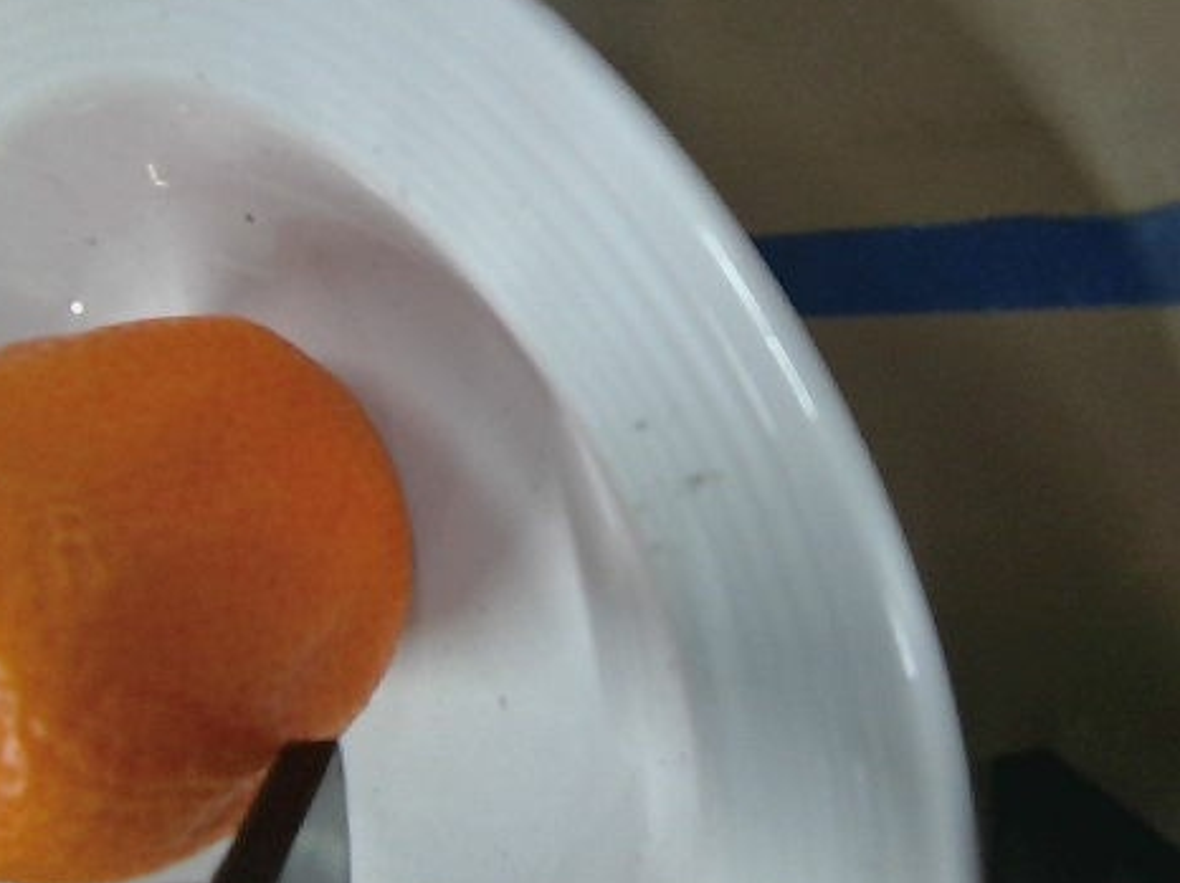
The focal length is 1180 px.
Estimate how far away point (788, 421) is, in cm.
10.4
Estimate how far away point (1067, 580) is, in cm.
12.7
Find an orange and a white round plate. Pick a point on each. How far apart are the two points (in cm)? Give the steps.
Orange: pixel (94, 568), depth ≈ 12.5 cm
White round plate: pixel (155, 67), depth ≈ 14.6 cm
Gap across the image ≈ 5.8 cm
Depth gap = 14.6 - 12.5 = 2.1 cm
Straight-line distance = √(gap across the image² + depth gap²) = √(5.8² + 2.1²) = 6.2 cm
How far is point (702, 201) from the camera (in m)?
0.10
